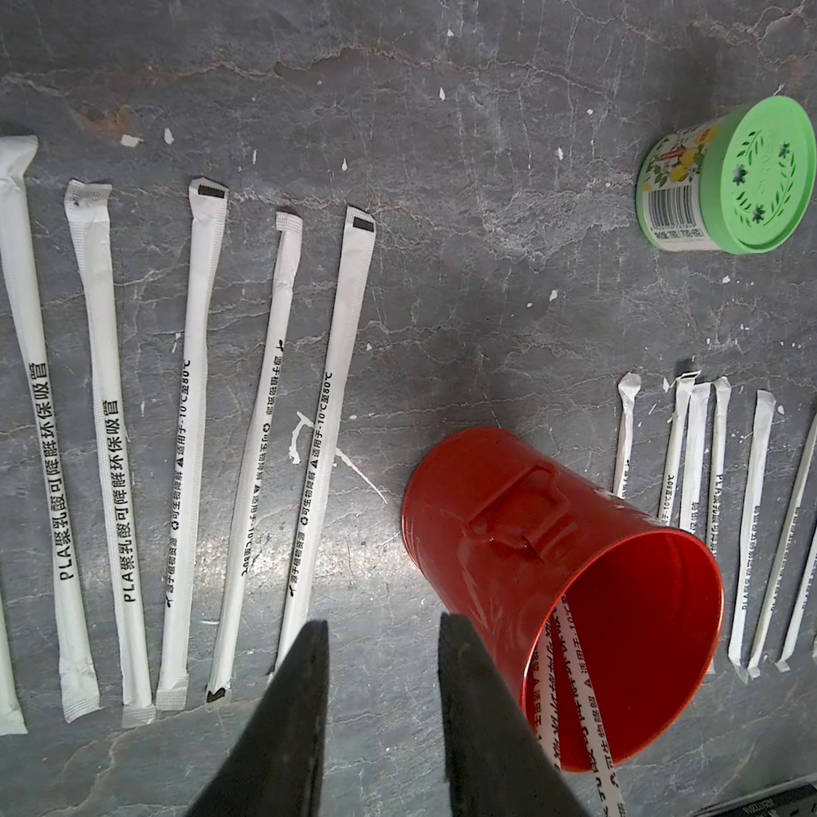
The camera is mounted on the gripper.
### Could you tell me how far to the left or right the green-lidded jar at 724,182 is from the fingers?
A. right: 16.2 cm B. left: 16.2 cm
A. right: 16.2 cm

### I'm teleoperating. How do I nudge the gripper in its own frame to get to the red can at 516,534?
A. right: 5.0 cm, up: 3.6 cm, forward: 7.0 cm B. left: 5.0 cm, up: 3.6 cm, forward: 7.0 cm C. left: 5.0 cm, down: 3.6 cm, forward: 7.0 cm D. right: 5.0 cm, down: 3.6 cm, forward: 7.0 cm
D. right: 5.0 cm, down: 3.6 cm, forward: 7.0 cm

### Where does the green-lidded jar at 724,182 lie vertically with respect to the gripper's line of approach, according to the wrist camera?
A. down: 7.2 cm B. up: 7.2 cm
B. up: 7.2 cm

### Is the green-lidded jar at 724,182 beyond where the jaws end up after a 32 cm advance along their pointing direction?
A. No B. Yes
A. No

